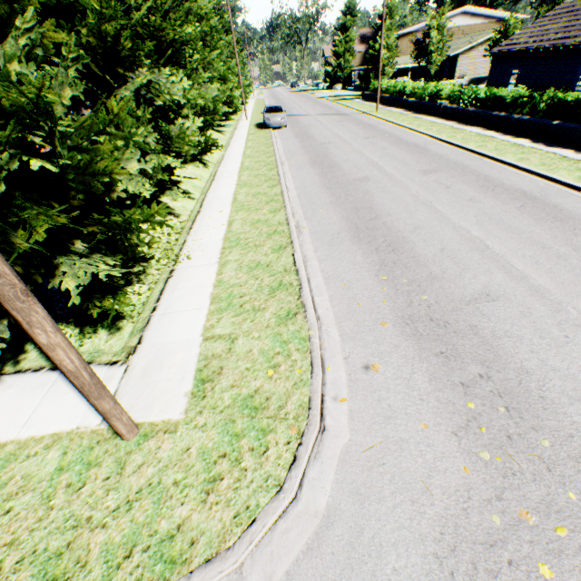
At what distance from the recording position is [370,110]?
27.8m

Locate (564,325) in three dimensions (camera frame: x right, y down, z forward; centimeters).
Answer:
(449, 57, 476)

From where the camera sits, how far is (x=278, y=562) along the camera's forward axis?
279 cm

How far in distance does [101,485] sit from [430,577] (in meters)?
3.59

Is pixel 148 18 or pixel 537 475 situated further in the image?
pixel 148 18

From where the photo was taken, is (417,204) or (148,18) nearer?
(417,204)

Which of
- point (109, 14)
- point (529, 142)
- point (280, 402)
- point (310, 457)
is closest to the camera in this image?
point (310, 457)

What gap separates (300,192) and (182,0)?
45.2 ft

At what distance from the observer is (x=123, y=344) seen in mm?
5449

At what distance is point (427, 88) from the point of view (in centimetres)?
2366

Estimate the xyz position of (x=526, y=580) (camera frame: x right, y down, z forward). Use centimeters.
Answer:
(206, 253, 254)

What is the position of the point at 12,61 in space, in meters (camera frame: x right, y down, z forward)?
(-3.39, -2.79, 3.54)

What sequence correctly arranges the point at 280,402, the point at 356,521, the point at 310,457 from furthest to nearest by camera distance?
the point at 280,402, the point at 310,457, the point at 356,521

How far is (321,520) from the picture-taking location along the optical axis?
9.89ft

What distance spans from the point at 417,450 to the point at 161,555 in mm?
2928

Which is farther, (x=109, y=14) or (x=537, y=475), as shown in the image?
(x=109, y=14)

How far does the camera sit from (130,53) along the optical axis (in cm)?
750

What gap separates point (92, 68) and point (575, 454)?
12.3m

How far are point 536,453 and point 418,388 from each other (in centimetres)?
136

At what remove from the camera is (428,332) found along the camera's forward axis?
495 centimetres

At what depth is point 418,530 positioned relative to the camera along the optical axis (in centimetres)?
288

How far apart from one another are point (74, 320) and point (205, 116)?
39.3ft

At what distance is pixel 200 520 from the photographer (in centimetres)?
305
